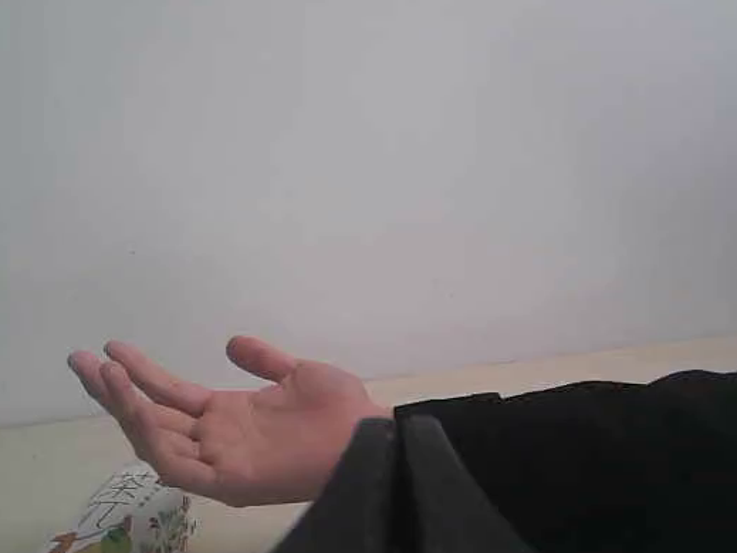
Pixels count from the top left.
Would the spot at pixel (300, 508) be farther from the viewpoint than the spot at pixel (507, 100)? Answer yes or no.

No.

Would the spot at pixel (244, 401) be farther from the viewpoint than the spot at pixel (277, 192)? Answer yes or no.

No.

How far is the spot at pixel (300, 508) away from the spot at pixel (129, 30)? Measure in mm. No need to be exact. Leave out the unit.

409

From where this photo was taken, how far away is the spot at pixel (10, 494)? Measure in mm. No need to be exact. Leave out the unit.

595

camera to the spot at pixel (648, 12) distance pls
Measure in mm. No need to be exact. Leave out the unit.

603

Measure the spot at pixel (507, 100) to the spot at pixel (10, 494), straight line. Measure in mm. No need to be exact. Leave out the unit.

539

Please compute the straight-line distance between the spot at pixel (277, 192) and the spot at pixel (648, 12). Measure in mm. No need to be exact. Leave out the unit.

362

